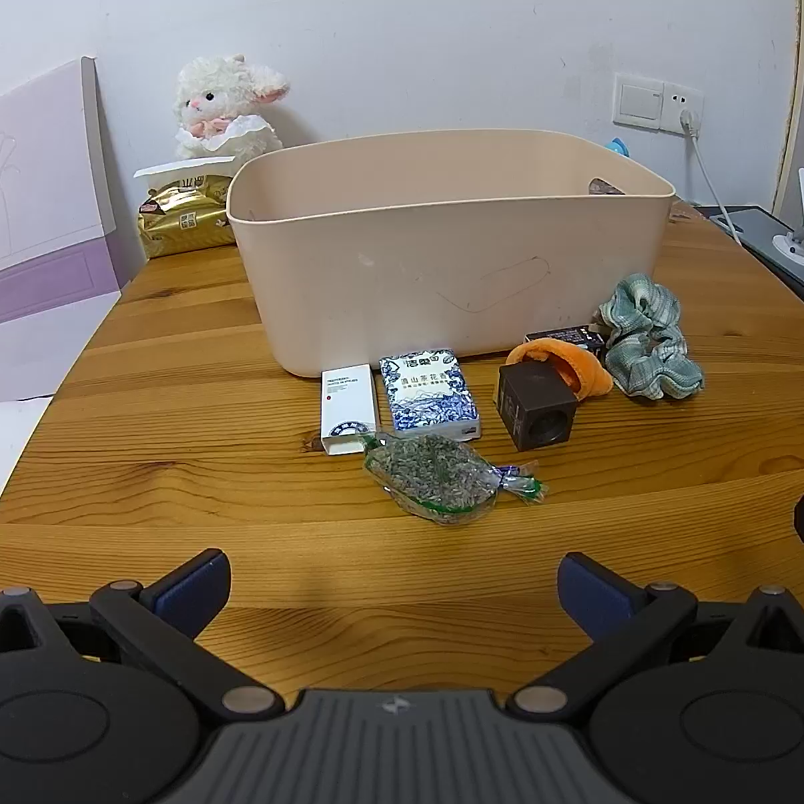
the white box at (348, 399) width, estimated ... 0.032 m.
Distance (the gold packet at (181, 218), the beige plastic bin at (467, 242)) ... 0.396 m.
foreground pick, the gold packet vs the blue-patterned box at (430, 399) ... The blue-patterned box.
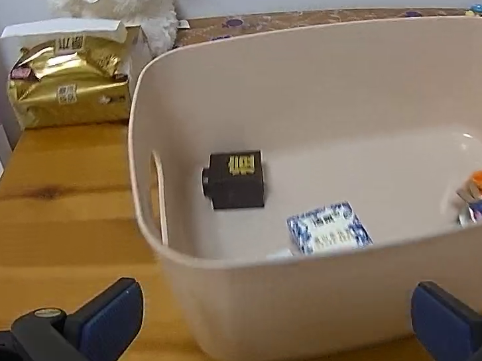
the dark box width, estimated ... 0.046 m.
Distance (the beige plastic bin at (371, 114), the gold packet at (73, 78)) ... 0.292 m.
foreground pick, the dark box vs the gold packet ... The dark box.
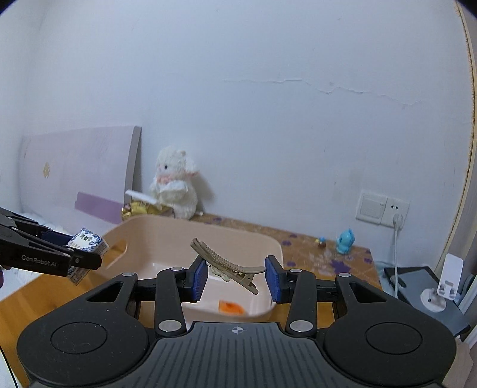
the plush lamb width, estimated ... 0.129 m.
